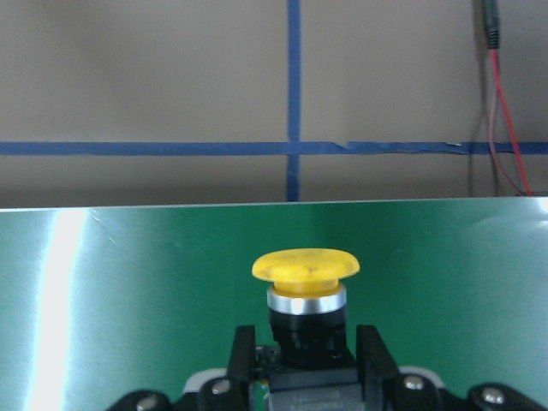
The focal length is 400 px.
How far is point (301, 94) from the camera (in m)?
0.313
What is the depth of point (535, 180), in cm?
32.9
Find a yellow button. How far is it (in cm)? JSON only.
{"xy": [301, 273], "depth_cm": 14.7}
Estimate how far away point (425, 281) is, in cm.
25.2
